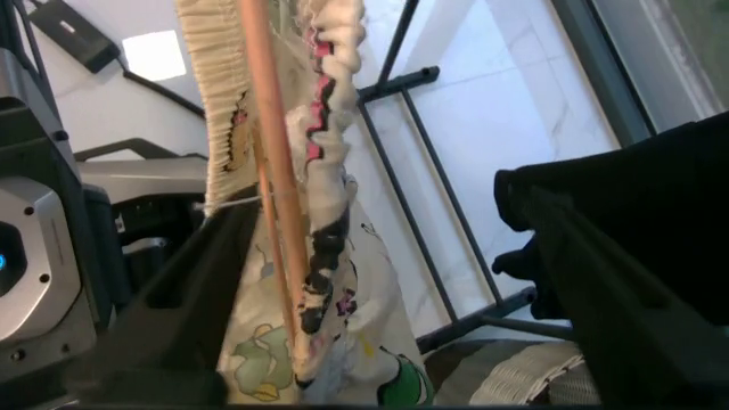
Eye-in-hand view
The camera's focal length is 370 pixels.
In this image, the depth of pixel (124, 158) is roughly 77.6 cm.
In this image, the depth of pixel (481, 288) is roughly 103.1 cm.
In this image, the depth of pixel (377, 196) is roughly 103.8 cm.
